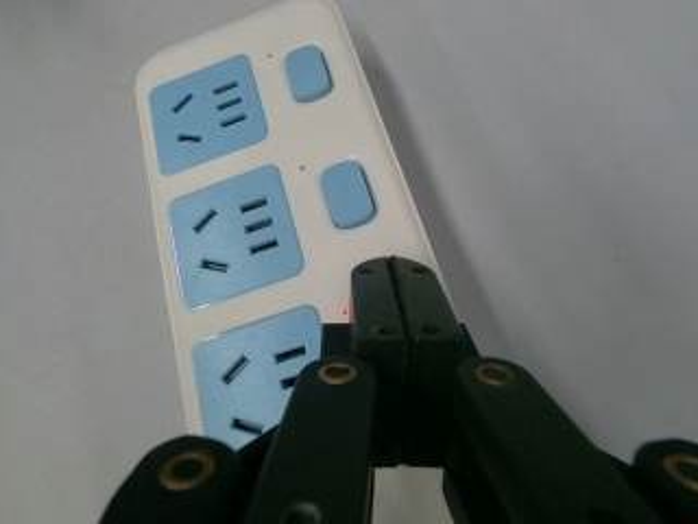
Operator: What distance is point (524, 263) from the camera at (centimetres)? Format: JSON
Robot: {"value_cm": 13.7}
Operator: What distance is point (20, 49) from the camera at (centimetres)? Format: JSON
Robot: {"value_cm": 20.9}
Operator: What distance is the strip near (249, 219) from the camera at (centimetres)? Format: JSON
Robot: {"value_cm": 12.5}
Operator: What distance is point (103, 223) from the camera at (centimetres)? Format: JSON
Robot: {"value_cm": 17.0}
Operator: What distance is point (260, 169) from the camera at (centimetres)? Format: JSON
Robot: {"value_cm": 12.9}
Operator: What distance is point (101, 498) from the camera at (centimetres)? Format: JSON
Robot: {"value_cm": 13.9}
